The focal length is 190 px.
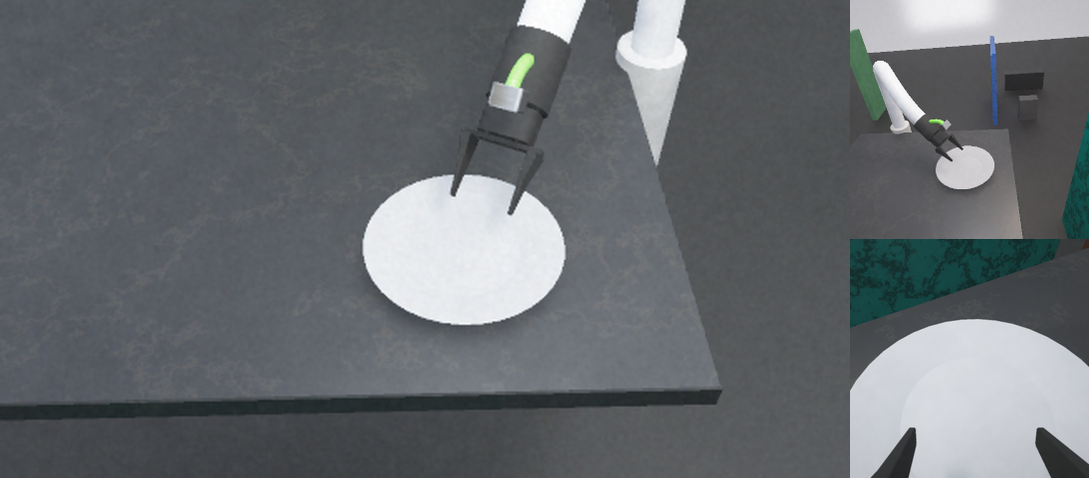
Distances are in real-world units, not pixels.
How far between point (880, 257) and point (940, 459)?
20.98 inches

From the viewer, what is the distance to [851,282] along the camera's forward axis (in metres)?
0.483

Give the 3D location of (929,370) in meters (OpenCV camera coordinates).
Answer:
(-0.039, 0.012, 0.181)

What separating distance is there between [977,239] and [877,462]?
66.0 centimetres

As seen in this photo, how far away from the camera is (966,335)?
7.97 inches

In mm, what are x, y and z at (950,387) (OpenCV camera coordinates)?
(-17, 26, 170)

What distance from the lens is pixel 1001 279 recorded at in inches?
11.81

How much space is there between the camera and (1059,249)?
212.9 cm

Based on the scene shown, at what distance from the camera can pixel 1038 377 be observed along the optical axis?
0.176 m

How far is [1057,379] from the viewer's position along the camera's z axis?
0.170m

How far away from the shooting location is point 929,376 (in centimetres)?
17.7

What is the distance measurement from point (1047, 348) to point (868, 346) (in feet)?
0.622

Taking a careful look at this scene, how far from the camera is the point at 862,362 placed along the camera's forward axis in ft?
0.626

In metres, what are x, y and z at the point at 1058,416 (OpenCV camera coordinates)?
(0.069, 0.046, 0.154)

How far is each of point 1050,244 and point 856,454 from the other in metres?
0.937

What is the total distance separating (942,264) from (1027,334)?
1.637 feet

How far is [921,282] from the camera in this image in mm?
596

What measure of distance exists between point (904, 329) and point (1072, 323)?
0.657 ft
